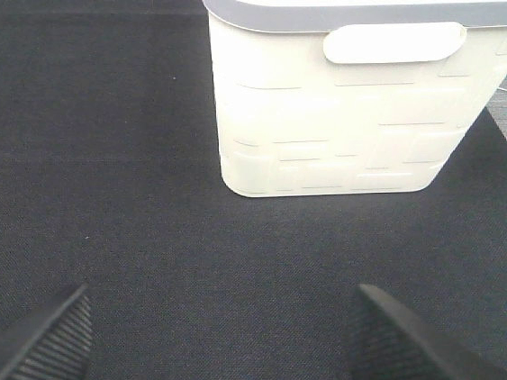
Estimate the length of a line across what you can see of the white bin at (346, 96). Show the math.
Physical size ≈ 19.6 cm
Opposite edges: (215, 98), (489, 98)
Size in the image = 489 - 215 = 274 px
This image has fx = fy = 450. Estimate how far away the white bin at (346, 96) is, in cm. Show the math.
Distance from the camera = focal length × physical size / size in the image = 450 × 19.6 / 274 = 32.2 cm
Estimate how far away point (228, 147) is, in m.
0.376
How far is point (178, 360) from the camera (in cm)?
33.2
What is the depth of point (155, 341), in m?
0.340
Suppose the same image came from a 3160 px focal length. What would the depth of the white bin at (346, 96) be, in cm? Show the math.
Distance from the camera = focal length × physical size / size in the image = 3160 × 19.6 / 274 = 226.0 cm
